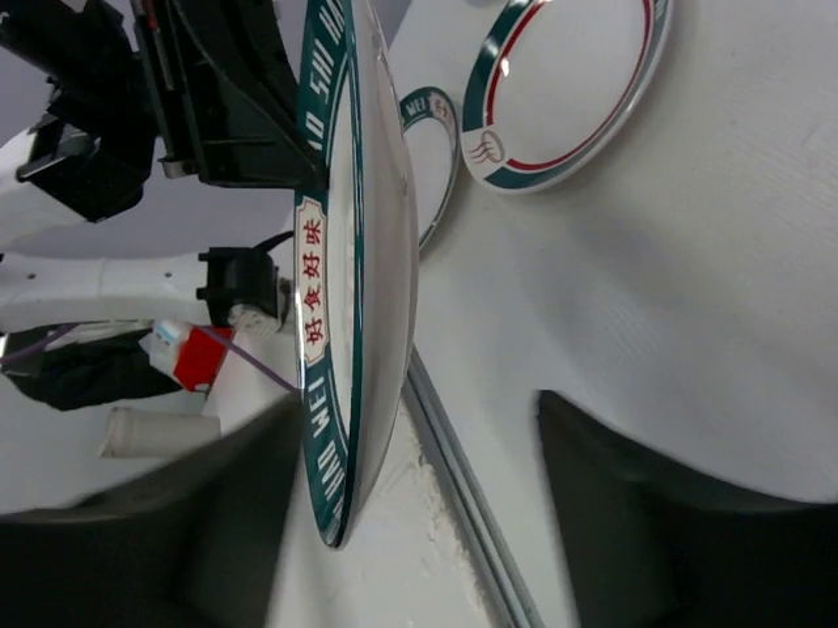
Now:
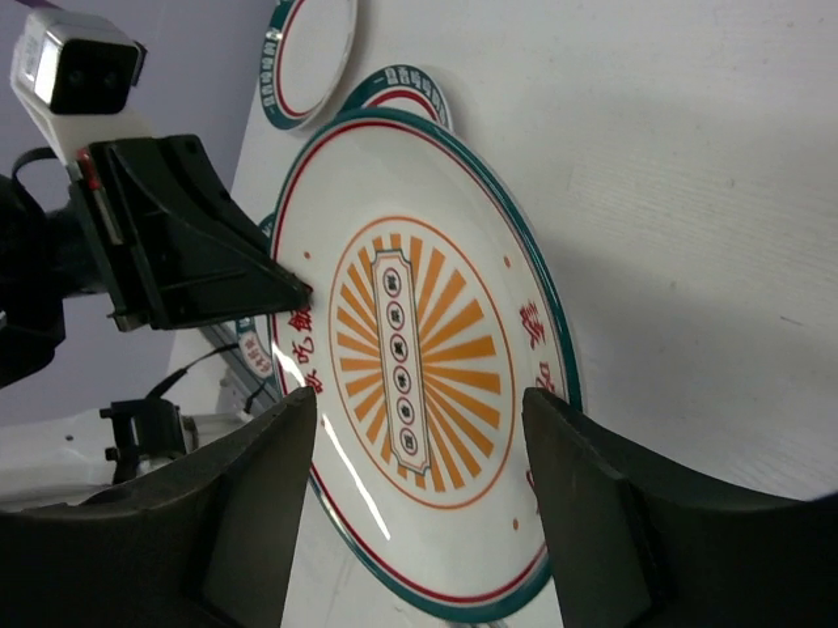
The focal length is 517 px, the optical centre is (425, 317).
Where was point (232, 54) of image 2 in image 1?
out of view
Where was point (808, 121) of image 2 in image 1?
out of view
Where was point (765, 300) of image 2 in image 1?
out of view
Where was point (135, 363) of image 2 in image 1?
[257, 209]
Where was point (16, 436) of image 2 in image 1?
[131, 252]
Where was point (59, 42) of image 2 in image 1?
out of view
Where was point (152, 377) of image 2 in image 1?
[269, 227]
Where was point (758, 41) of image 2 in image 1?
out of view
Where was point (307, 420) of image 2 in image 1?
on the gripper
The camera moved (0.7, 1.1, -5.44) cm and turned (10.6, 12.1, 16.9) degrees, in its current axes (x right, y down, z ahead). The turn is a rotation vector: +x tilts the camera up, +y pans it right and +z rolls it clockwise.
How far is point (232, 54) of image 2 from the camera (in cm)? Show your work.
In image 1: out of view, so can't triangulate
Depth ≈ 71.8 cm
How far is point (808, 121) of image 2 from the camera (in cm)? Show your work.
In image 1: out of view, so can't triangulate
Depth ≈ 26.1 cm
